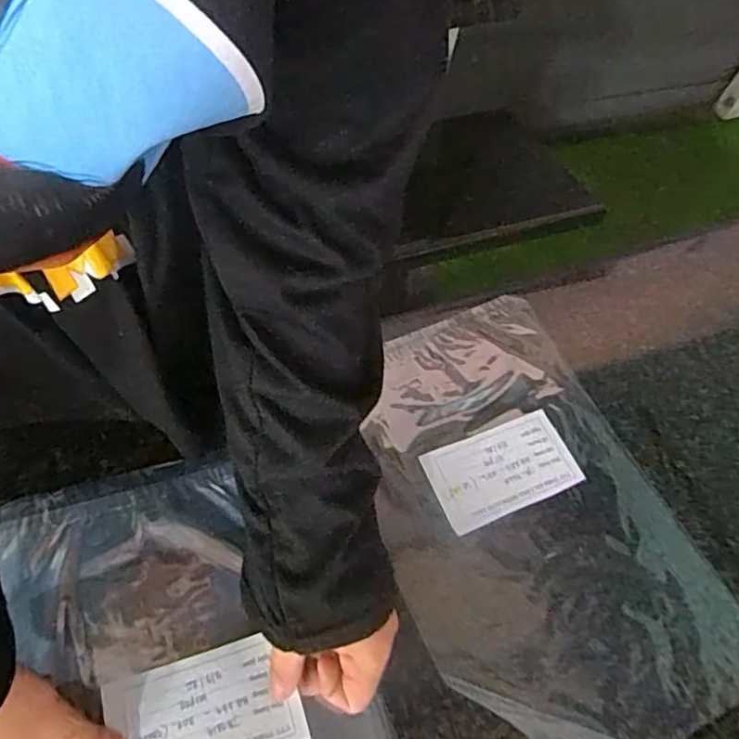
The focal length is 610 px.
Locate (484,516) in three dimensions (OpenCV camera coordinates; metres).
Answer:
(0.075, 0.098, 0.436)

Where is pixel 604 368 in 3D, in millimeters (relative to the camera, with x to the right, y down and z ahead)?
(184, -4, 509)

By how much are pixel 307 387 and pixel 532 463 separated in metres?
0.230

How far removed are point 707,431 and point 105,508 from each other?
44.0cm

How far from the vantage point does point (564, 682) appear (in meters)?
0.395

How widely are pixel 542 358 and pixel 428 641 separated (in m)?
0.226

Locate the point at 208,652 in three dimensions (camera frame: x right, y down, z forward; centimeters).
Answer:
(-9.6, 16.3, 36.4)

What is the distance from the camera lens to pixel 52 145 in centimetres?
11.3

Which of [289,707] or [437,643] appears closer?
[289,707]

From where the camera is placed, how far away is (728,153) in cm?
159.5

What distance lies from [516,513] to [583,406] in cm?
10.3

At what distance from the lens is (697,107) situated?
1.752 metres

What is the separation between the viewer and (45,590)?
1.200 feet

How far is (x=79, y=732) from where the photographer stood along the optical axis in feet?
1.003

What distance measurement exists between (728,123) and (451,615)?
1.870 meters

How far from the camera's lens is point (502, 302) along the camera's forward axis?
20.09 inches

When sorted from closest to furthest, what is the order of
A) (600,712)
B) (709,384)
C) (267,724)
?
1. (267,724)
2. (600,712)
3. (709,384)

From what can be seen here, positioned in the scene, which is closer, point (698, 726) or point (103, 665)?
point (103, 665)

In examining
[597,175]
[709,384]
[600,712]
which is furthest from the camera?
[597,175]

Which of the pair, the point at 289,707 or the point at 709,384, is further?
the point at 709,384

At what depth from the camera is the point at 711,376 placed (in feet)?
1.712

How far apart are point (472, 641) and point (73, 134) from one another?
37.4 cm

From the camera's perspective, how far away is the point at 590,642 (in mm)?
407
